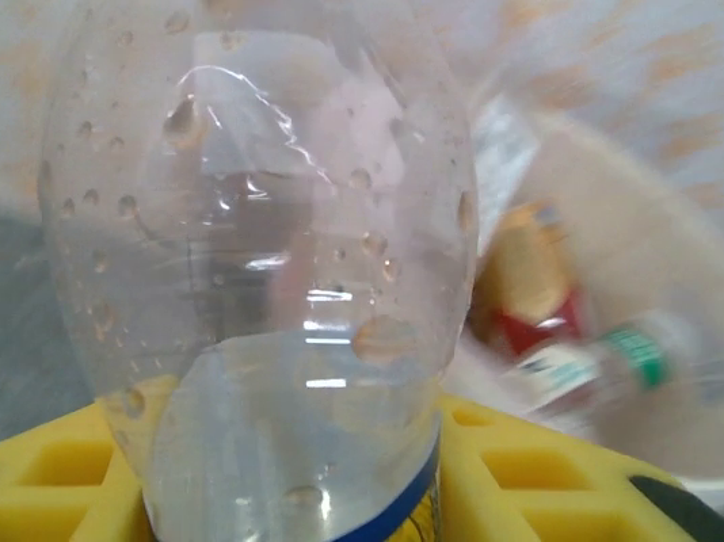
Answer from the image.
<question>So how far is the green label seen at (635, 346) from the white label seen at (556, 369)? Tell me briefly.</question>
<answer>About 62mm apart.</answer>
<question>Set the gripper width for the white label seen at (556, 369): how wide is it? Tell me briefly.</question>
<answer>Best guess: 30mm.</answer>
